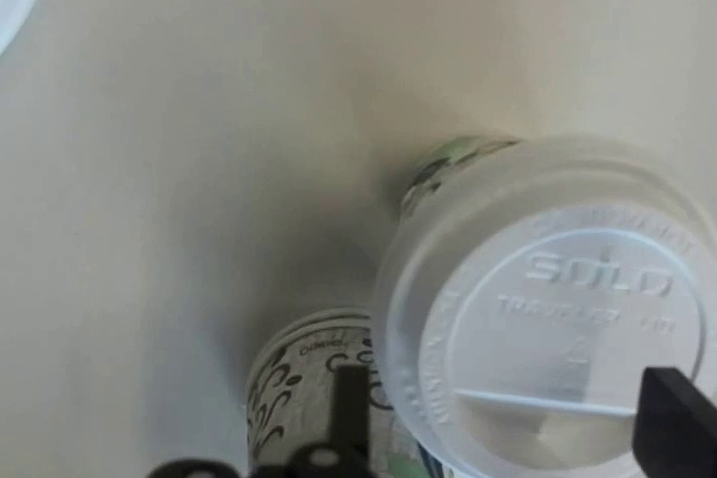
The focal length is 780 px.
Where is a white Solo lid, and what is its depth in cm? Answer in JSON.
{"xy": [552, 282], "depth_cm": 17.4}
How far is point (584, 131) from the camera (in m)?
0.288
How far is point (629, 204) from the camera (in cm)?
16.8
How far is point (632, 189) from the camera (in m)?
0.170
